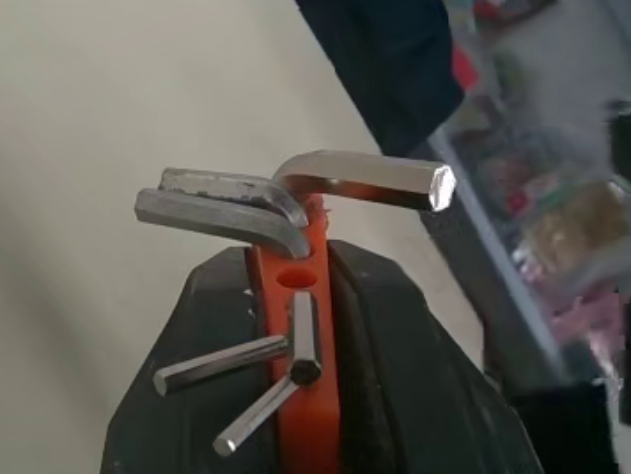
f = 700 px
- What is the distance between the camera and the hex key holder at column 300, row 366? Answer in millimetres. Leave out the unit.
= 68
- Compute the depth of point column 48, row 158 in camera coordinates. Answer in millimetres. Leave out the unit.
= 178
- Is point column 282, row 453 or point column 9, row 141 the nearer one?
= point column 282, row 453
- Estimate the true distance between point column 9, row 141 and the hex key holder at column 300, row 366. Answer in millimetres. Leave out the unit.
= 129
